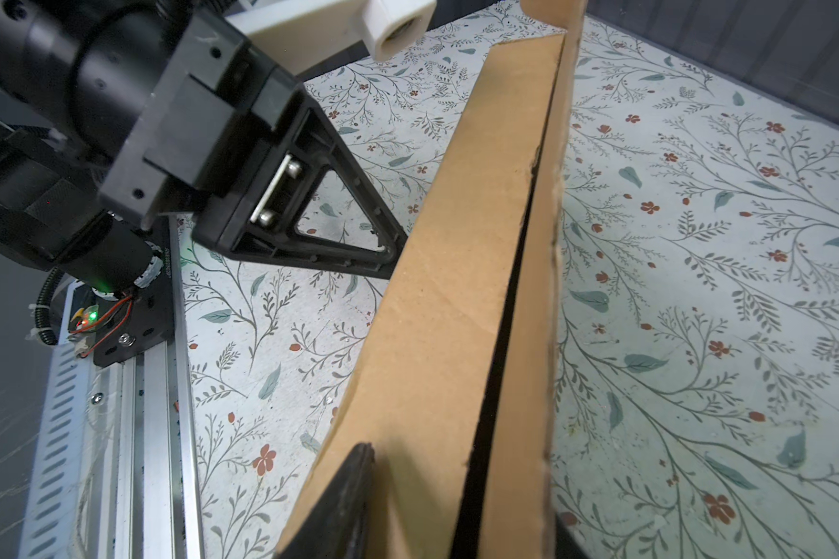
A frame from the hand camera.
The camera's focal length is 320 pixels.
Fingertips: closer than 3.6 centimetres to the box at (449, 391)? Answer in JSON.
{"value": true}
